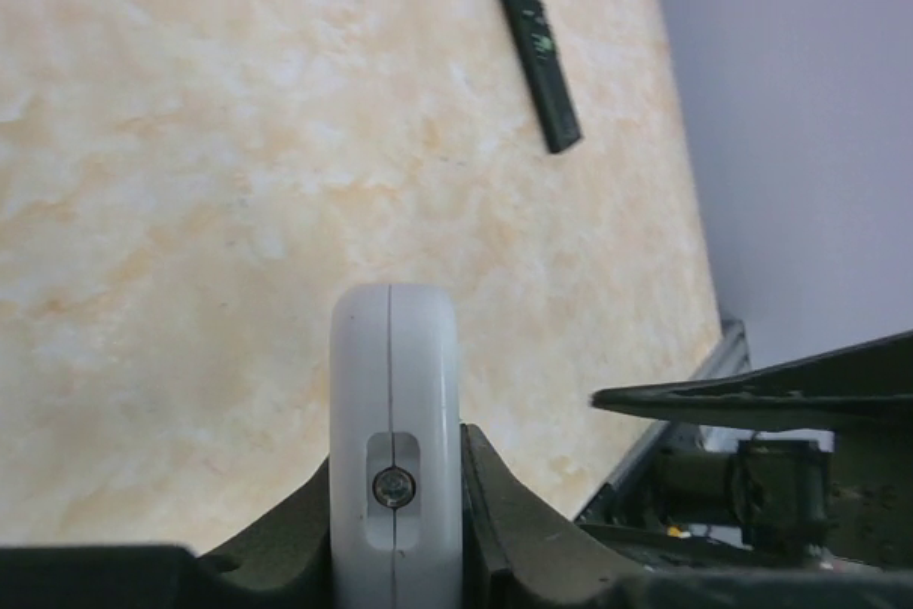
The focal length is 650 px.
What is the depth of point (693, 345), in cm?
66.1
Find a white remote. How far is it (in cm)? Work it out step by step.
Location: (393, 332)
Edge pixels: (331, 488), (460, 485)
Size in the image = sqrt((460 - 331)^2 + (488 - 485)^2) = 129 px
Real size ≈ 1.8 cm
Distance from the camera = focal length * real size / size in the image = 650 * 1.8 / 129 = 9.1 cm
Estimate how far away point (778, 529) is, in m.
0.466
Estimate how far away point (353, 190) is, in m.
0.323
